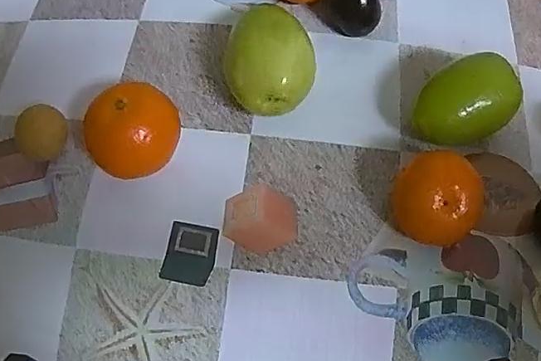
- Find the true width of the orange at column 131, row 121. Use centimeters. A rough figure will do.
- 4 cm
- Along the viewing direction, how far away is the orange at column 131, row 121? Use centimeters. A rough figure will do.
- 19 cm
